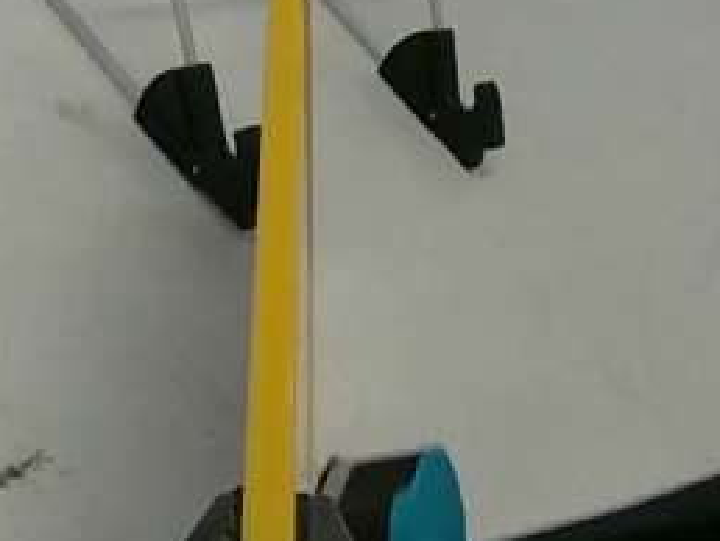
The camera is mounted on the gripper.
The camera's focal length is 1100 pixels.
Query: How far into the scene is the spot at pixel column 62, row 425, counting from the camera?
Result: approx. 0.349 m
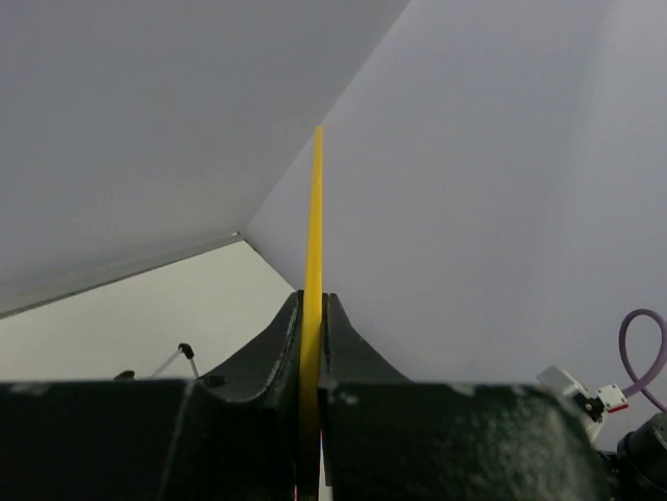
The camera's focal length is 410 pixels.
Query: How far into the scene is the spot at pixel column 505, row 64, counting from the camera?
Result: approx. 0.751 m
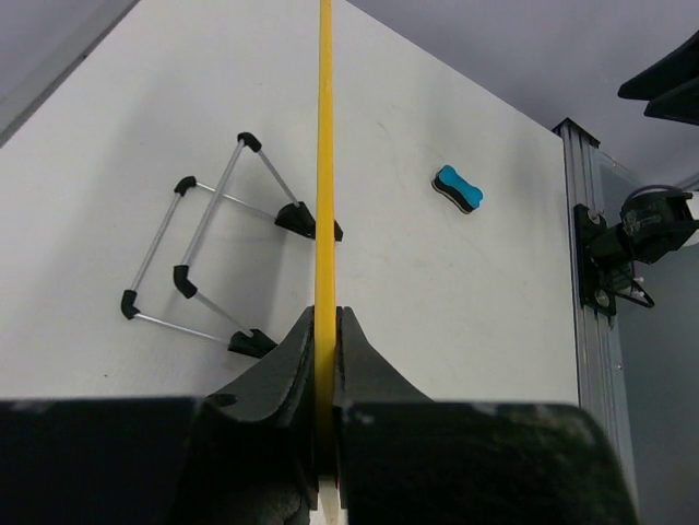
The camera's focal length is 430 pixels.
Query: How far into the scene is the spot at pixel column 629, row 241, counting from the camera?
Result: approx. 0.628 m
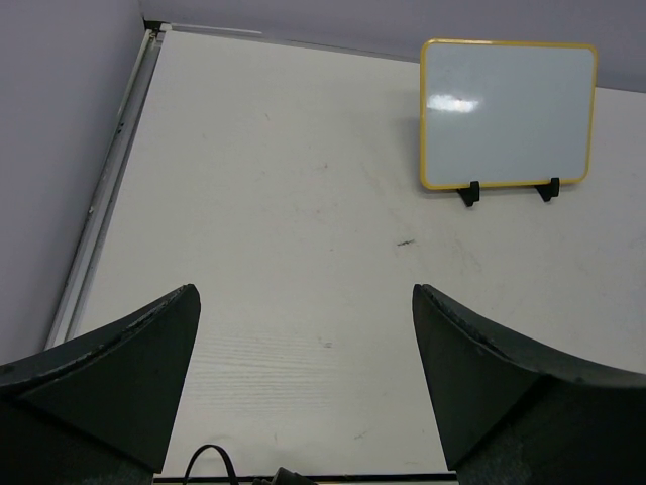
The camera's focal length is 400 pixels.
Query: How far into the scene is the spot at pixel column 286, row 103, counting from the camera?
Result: approx. 0.669 m
